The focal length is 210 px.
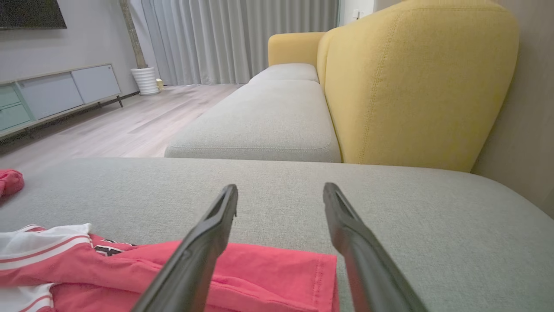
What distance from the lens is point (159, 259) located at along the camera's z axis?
0.213 m

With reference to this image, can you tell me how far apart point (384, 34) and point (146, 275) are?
574mm

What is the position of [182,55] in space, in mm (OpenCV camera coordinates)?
(-1642, -2031, 3632)

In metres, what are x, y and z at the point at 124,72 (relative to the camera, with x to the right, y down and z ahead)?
(-2.220, -1.465, 3.014)

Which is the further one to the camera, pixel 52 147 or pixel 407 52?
pixel 52 147

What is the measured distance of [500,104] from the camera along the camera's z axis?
0.440 meters

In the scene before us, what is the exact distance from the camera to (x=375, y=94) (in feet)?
1.564

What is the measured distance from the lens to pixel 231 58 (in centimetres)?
357.3

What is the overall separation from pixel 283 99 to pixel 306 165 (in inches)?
23.68

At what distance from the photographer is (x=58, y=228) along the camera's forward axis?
247 mm

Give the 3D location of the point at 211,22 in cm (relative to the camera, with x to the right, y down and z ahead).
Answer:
(-105.3, -240.4, 334.4)

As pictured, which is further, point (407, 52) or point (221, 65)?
point (221, 65)

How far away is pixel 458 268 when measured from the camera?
0.228 m

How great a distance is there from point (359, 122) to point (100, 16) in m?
3.728

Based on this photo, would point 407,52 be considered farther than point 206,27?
No

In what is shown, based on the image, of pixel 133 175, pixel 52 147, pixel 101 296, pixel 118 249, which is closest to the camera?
pixel 101 296

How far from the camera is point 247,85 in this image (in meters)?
1.453

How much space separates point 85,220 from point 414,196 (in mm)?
514

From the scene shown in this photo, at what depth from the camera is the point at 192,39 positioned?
11.430 feet

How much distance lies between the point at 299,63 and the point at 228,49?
1.549m

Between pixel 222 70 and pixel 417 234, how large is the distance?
13.290ft

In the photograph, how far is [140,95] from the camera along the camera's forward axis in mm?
3260

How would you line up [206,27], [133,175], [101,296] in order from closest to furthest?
[101,296]
[133,175]
[206,27]
